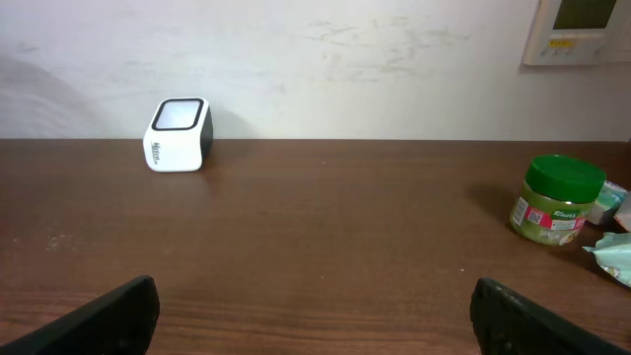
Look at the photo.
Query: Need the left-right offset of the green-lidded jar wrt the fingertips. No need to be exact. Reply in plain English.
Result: The left/right displacement of the green-lidded jar relative to the tool tip is 250 mm to the right.
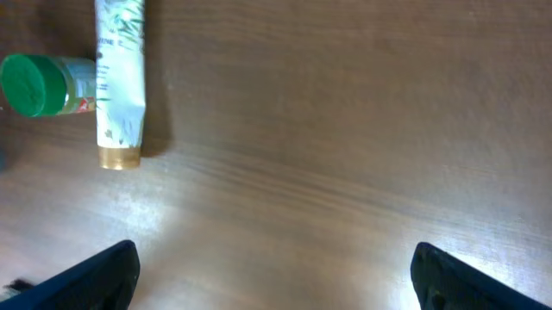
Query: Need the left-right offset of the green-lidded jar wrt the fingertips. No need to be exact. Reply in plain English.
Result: The left/right displacement of the green-lidded jar relative to the tool tip is 241 mm to the left.
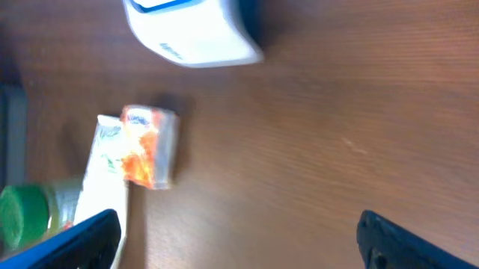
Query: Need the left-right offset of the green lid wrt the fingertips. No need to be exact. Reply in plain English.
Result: The left/right displacement of the green lid relative to the tool tip is 226 mm to the left.
